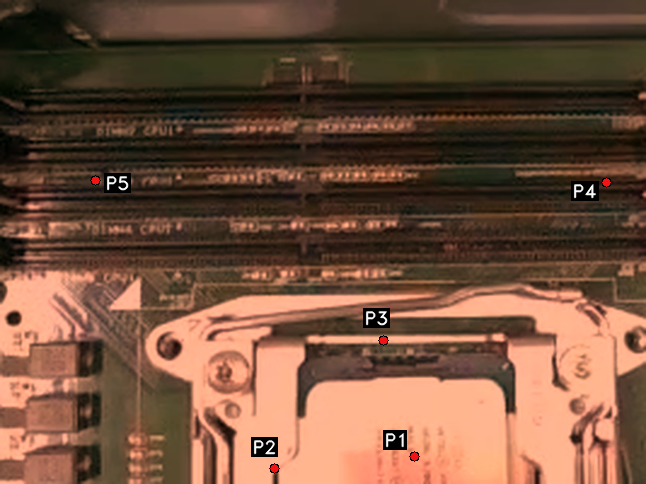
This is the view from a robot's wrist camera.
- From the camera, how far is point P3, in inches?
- I'd estimate 7.5in.
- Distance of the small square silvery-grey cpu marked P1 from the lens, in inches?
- The small square silvery-grey cpu marked P1 sits about 7.3in away.
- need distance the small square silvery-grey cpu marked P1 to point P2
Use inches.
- About 1.1in apart.
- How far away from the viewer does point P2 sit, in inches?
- Depth: 7.5in.
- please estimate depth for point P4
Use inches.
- It's roughly 7.6in from the lens.
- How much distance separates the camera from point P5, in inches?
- 7.9in, roughly.
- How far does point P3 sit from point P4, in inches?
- It's about 2.2in.
